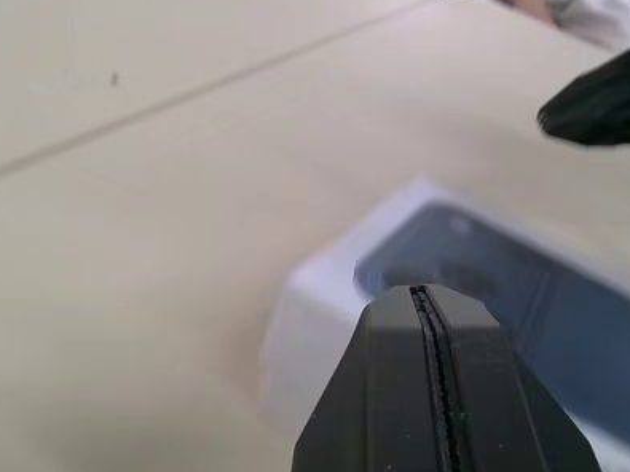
1. In terms of distance to the camera, which is greater: the point at (487, 262) or the point at (421, 434)? Answer in a sentence.
Of the pair the point at (487, 262) and the point at (421, 434), the one farther out is the point at (487, 262).
2. In terms of distance to the camera, which is greater: the point at (512, 354) or the point at (600, 145)? Answer in a sentence.
Of the pair the point at (512, 354) and the point at (600, 145), the one farther out is the point at (600, 145).
3. In terms of distance to the camera, which is greater: the point at (487, 357) or the point at (480, 263)? Answer in a sentence.
Of the pair the point at (487, 357) and the point at (480, 263), the one farther out is the point at (480, 263).
4. What's the depth of the point at (546, 428) in this frame? Answer in a sentence.
From the viewpoint of this photo, the point at (546, 428) is 2.5 inches away.
5. Taking depth into account, what's the distance between the point at (487, 357) and the point at (600, 145)? Reply in plain English.
Straight-line distance, the point at (487, 357) to the point at (600, 145): 7.1 inches.
